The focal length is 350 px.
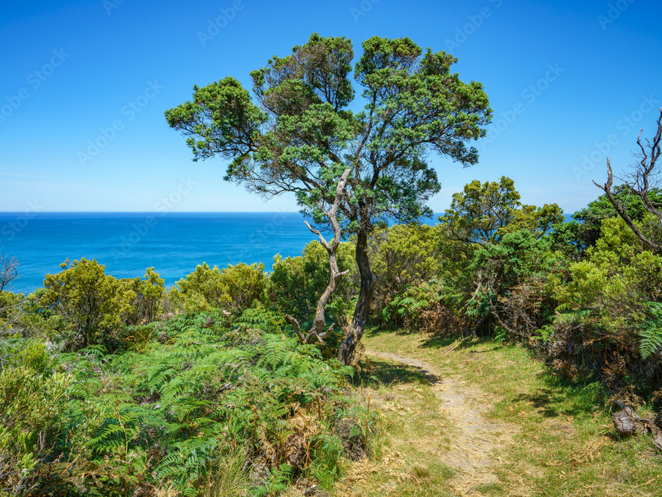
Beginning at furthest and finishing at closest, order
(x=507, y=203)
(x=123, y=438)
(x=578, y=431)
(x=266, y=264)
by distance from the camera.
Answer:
(x=266, y=264), (x=507, y=203), (x=578, y=431), (x=123, y=438)

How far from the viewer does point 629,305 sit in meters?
6.21

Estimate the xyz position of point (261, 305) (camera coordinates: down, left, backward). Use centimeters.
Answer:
(169, 206, -1040)

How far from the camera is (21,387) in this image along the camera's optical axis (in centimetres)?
247

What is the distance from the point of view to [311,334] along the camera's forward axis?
8995mm

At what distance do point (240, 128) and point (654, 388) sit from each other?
35.1ft

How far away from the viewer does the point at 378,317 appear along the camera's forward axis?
1878cm

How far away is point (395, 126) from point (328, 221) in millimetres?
3125

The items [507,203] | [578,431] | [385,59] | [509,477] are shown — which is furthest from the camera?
[507,203]

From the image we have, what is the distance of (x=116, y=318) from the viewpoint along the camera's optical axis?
30.7 ft

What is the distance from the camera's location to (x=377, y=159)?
10.1 meters

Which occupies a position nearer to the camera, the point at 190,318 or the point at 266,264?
the point at 190,318

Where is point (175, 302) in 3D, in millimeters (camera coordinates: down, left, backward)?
(1882, 5398, -12058)

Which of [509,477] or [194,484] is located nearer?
[194,484]

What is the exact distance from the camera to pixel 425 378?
10.4 m

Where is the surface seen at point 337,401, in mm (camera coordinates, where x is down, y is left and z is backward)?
(2480, -103, -5767)

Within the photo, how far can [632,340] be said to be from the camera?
6.55 m

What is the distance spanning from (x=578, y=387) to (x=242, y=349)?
22.6 ft

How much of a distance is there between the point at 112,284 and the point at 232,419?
24.0 ft

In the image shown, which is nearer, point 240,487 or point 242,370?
point 240,487

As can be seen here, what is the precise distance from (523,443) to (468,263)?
9403mm

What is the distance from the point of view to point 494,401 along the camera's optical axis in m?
8.13

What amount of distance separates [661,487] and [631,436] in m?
1.12
